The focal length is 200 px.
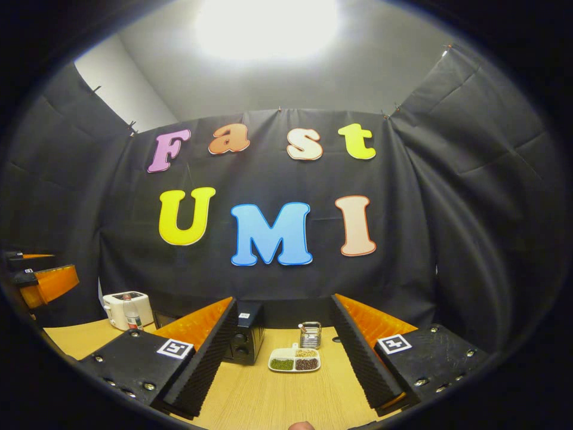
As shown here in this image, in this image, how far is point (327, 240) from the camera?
0.759 meters

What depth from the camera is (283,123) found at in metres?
0.952

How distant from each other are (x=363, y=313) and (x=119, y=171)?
149.8 cm

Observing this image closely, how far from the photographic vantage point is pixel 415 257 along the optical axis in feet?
2.278

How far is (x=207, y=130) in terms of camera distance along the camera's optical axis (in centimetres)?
96.7

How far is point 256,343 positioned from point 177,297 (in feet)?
1.702

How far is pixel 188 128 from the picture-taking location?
985 mm

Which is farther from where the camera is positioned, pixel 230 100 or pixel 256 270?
pixel 230 100

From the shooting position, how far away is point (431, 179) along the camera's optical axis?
700 millimetres

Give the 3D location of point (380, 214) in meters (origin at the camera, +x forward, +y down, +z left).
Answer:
(0.784, -0.006, -0.421)

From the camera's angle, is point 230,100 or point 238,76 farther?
point 230,100

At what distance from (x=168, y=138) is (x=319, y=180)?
3.235 feet

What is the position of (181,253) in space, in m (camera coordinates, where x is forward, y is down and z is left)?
(0.770, 0.200, 0.485)

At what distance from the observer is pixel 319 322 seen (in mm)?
698

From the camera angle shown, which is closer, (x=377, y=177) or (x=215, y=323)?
(x=215, y=323)

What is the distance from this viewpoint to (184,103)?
6.281 feet

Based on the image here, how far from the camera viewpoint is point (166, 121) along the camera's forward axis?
194.1cm

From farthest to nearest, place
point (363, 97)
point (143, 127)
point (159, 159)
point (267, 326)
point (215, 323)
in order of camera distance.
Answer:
point (363, 97)
point (143, 127)
point (159, 159)
point (267, 326)
point (215, 323)

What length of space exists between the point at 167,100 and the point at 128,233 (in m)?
2.259

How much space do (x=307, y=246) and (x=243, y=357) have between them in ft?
1.719

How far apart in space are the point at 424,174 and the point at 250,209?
2.816 ft

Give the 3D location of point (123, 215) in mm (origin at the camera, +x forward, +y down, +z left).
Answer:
(820, -5, 960)

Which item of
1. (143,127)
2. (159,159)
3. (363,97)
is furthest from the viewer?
(363,97)
